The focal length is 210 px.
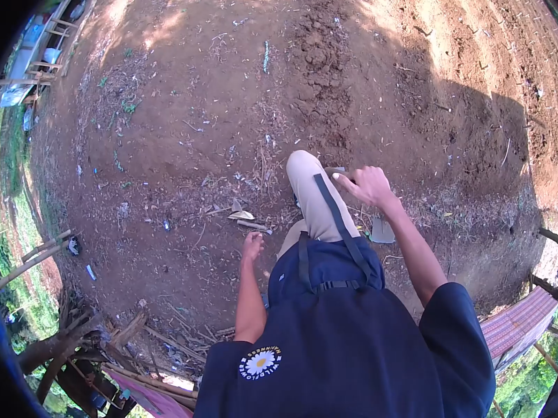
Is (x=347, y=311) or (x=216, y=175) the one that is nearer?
(x=347, y=311)

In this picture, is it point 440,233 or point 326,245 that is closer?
point 326,245

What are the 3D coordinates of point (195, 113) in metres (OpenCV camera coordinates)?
(-0.563, -0.626, 1.240)

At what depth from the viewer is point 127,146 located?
4.232ft

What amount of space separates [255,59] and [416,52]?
3.577 ft

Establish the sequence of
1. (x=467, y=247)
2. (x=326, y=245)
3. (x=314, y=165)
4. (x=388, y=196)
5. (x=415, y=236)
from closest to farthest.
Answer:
(x=415, y=236) < (x=388, y=196) < (x=326, y=245) < (x=314, y=165) < (x=467, y=247)

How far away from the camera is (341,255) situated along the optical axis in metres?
0.507

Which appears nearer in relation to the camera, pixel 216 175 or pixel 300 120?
pixel 300 120

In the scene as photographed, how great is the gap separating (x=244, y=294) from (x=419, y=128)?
1.317 meters

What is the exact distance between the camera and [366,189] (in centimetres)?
43.6

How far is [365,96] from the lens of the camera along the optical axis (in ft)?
3.510

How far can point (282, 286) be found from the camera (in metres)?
0.497

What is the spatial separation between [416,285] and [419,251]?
76 mm

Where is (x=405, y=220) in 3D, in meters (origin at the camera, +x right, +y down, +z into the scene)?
(0.257, 0.023, 0.384)

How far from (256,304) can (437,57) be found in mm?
1856

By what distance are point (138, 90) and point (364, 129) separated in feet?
5.359

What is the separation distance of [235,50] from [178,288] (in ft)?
6.331

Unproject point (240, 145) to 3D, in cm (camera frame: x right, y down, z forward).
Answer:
(-25.4, -40.6, 132.7)

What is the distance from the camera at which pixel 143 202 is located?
5.163 feet

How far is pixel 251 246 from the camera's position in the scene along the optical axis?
661 millimetres

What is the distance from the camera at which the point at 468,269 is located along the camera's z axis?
1.291m

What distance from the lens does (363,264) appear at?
466 mm

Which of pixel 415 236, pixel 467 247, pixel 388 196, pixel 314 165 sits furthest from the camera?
pixel 467 247
